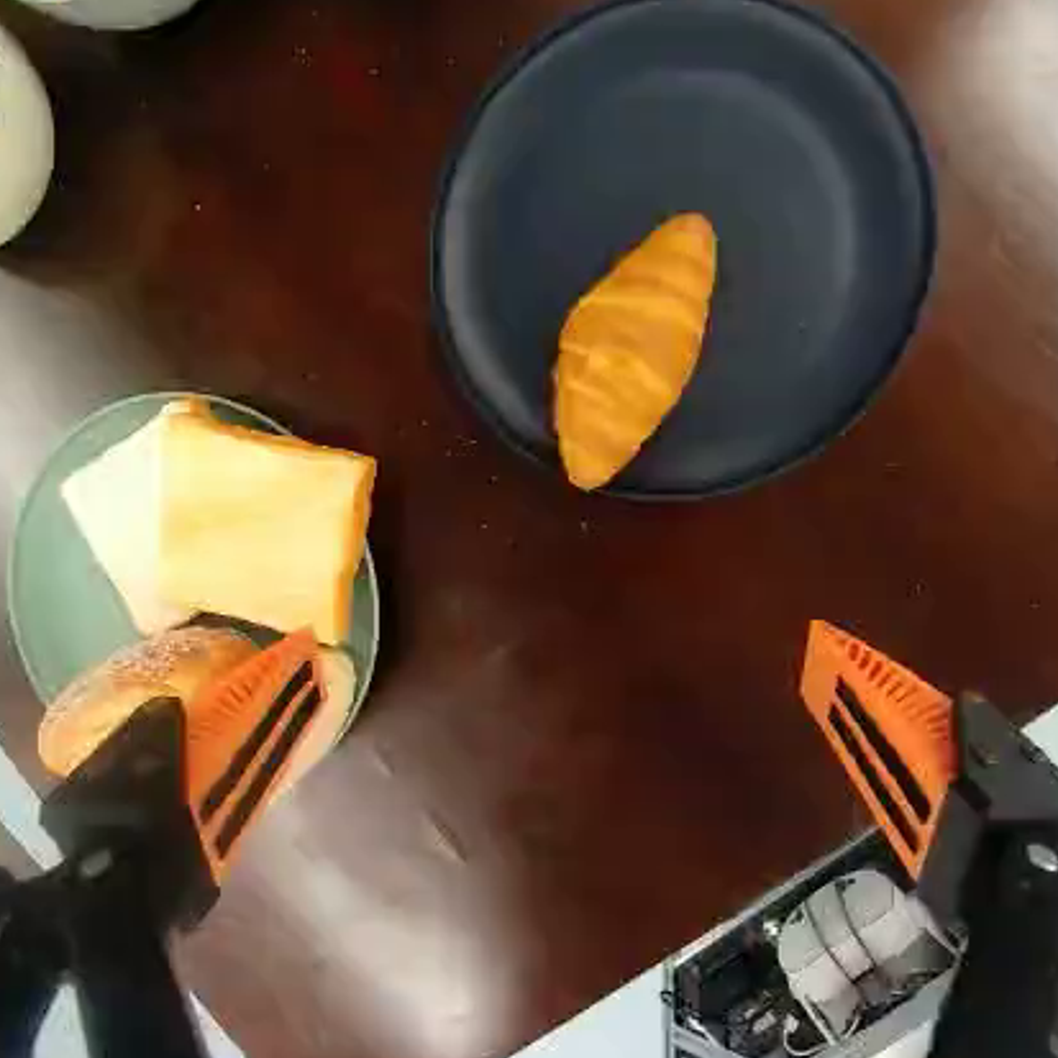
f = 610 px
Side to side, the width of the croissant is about 66 millimetres.
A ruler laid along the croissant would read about 142 millimetres.
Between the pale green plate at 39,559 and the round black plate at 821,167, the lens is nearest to the round black plate.
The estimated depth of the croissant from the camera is 290 millimetres.
